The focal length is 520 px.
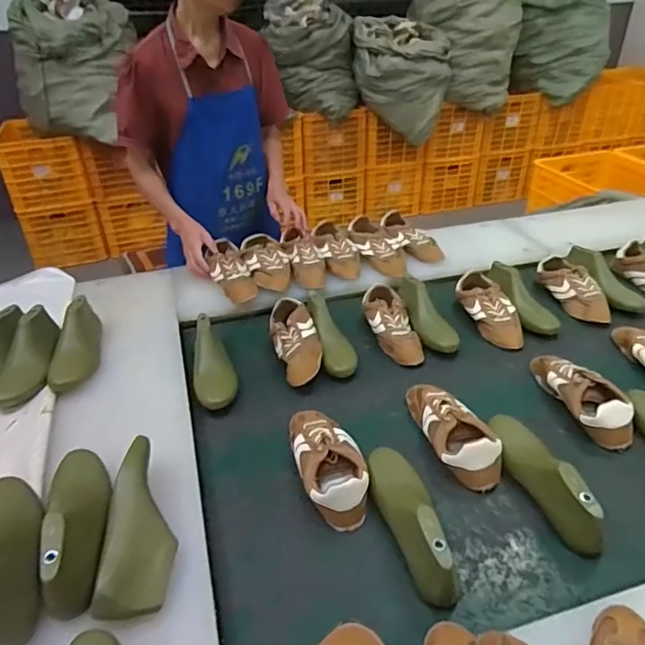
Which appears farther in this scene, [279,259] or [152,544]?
[279,259]

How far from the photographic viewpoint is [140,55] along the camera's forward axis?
122.4cm

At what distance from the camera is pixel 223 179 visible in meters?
1.389

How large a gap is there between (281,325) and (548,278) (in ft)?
2.298

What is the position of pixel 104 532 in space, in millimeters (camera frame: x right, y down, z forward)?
(-289, 279, 695)

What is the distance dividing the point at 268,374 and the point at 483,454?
17.85 inches

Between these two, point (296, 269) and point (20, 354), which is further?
point (296, 269)

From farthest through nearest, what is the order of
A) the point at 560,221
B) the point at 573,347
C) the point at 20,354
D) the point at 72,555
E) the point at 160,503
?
the point at 560,221 → the point at 573,347 → the point at 20,354 → the point at 160,503 → the point at 72,555

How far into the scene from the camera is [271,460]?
896mm

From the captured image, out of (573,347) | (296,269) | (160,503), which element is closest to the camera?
(160,503)

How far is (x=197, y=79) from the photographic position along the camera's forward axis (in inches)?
51.06

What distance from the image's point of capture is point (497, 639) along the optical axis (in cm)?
55.6

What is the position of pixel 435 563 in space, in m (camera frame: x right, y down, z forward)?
(0.142, 0.302, 0.658)

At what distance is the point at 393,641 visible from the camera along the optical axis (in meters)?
0.635

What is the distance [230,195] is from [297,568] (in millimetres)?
992

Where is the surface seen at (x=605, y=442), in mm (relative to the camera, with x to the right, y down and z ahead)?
(488, 207, 904)

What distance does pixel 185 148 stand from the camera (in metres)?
1.315

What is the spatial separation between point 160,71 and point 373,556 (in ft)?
3.810

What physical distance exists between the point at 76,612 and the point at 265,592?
240mm

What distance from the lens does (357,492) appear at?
0.790 metres

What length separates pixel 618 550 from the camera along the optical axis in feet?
2.426

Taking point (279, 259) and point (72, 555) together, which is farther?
point (279, 259)

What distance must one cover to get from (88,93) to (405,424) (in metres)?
2.419
